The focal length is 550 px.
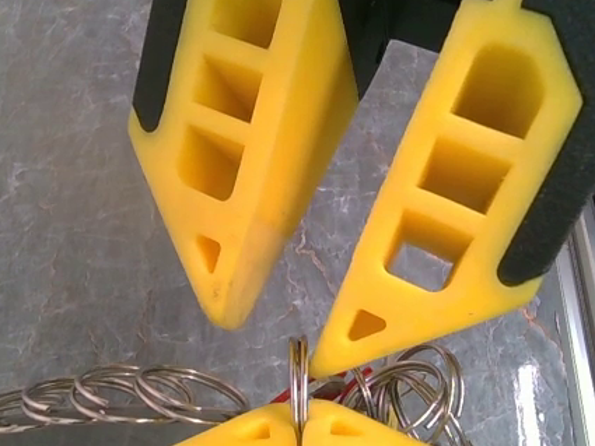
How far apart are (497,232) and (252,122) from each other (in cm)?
3.9

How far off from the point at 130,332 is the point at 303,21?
24.2 centimetres

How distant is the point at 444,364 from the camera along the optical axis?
276mm

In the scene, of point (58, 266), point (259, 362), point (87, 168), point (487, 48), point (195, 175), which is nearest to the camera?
point (487, 48)

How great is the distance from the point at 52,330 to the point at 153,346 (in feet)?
0.18

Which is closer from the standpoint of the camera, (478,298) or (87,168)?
(478,298)

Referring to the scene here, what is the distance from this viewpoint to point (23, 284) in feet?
1.00

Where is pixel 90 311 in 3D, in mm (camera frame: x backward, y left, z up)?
(-295, 112, -48)

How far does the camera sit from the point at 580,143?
0.231ft

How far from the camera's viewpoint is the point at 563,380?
0.27 m

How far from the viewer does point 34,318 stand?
0.957ft

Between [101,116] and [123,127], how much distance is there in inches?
0.84

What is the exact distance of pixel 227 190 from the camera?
9.7 centimetres

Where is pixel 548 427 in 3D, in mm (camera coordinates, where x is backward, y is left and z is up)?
(-259, -118, -97)

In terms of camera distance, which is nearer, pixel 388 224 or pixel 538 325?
pixel 388 224

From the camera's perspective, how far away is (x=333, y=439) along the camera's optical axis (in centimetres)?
7.7

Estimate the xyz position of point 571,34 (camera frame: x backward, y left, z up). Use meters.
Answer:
(-0.069, -0.034, 0.024)

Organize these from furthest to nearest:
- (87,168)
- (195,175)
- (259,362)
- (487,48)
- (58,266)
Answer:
1. (87,168)
2. (58,266)
3. (259,362)
4. (195,175)
5. (487,48)

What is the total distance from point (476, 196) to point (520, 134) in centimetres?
1.2

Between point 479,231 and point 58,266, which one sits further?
point 58,266

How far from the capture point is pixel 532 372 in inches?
10.82

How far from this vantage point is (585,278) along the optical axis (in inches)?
12.25

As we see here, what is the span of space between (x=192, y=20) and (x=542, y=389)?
25.6 cm
